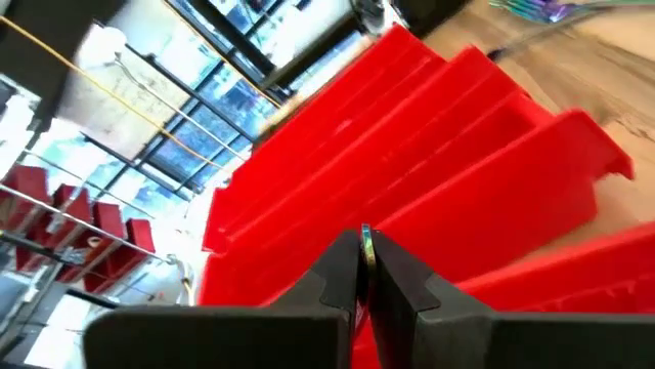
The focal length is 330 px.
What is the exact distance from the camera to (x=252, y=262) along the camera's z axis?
0.321 meters

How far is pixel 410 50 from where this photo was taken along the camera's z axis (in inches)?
13.22

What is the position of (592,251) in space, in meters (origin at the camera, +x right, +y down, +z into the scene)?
(0.104, 0.025, 0.130)

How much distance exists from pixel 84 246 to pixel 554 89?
4.106 metres

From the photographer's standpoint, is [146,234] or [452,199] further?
[146,234]

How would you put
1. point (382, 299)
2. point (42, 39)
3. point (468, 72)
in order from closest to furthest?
point (382, 299) → point (468, 72) → point (42, 39)

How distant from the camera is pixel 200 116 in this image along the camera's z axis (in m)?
3.302

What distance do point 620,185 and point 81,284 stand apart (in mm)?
4382

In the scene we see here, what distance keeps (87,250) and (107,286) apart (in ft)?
1.478

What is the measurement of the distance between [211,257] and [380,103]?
22.1cm

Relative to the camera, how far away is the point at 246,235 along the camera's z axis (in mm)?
308

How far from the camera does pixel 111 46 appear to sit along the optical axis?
8.867 ft

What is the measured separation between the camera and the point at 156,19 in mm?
2745

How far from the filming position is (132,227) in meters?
3.574

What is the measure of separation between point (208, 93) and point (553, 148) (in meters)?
3.401

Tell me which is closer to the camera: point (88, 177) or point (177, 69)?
point (177, 69)

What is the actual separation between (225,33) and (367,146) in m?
0.947

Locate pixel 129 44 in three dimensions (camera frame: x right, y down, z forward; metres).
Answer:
(-1.719, -1.225, 2.805)

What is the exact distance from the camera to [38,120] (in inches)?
119.21

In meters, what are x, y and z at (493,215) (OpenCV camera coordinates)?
(0.095, 0.016, 0.191)

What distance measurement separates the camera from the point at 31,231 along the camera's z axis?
3.101 m

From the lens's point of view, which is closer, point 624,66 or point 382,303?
point 382,303

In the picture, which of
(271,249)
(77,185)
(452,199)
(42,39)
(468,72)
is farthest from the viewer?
(77,185)
